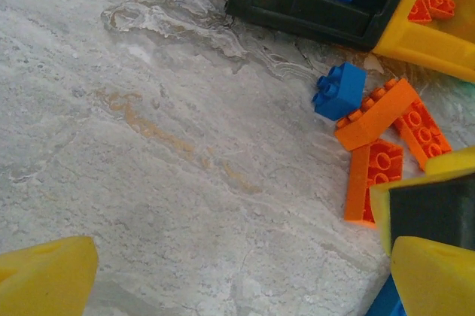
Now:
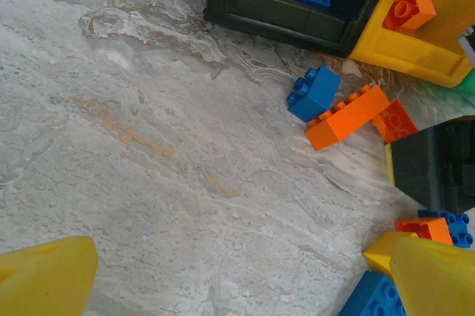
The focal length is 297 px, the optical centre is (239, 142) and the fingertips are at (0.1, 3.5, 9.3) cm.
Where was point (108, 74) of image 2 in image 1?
[129, 67]
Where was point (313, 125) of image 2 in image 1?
[343, 125]
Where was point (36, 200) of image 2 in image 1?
[58, 193]
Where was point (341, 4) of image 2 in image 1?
out of view
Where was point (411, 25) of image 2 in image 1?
[437, 18]
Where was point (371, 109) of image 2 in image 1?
[398, 104]
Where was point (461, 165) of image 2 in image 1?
out of view
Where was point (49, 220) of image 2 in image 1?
[71, 213]
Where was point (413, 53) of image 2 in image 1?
[439, 47]
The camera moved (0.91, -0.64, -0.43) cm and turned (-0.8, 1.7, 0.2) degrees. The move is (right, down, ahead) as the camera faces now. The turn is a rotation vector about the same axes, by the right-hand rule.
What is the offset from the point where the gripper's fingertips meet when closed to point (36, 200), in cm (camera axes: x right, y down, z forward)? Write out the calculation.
Same point in image 1: (58, 193)
Lens distortion: small, but there's too little parallax to triangulate reliably
Depth: about 16.9 cm
Right of the camera = (x - centre x) * depth / focal length = (36 - 239) * 16.9 / 297 = -11.6 cm
Down from the camera = (y - centre y) * depth / focal length = (200 - 142) * 16.9 / 297 = 3.3 cm
From the fingertips = (right, down, depth) - fingertips = (-11.6, 3.3, 16.9) - (0.1, 3.5, 9.3) = (-11.7, -0.2, 7.6) cm
Between the fingers? no
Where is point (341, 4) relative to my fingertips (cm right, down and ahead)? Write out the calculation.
Same point in image 1: out of view, so can't triangulate
Depth: about 24.1 cm
Right of the camera: about 8.4 cm
Down from the camera: about -11.3 cm
From the fingertips = (right, down, depth) - fingertips = (8.4, -11.3, 24.1) - (0.1, 3.5, 9.3) = (8.3, -14.8, 14.8) cm
Between the fingers? no
